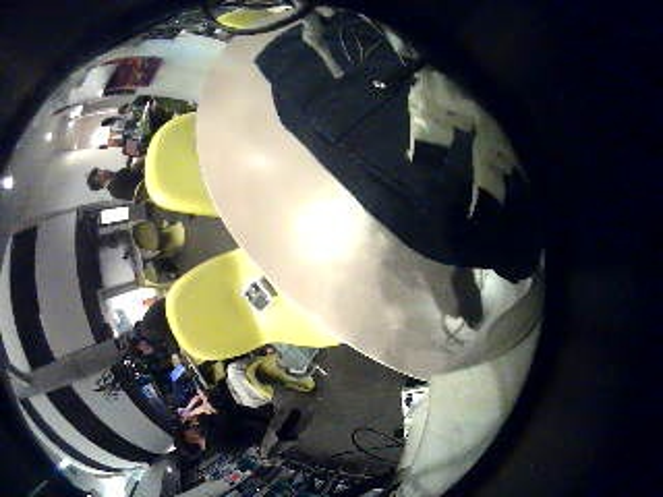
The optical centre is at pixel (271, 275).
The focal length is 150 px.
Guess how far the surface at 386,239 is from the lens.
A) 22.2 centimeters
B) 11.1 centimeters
B)
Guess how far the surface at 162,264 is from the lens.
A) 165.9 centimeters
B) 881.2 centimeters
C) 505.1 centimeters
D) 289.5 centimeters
D)
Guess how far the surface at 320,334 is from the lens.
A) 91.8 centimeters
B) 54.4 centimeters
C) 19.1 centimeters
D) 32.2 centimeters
B)
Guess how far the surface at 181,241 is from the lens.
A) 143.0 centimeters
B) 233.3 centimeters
B)
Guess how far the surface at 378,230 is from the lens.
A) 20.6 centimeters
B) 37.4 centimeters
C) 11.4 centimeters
C)
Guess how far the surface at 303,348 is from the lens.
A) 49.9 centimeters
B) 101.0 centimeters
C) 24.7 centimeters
B)
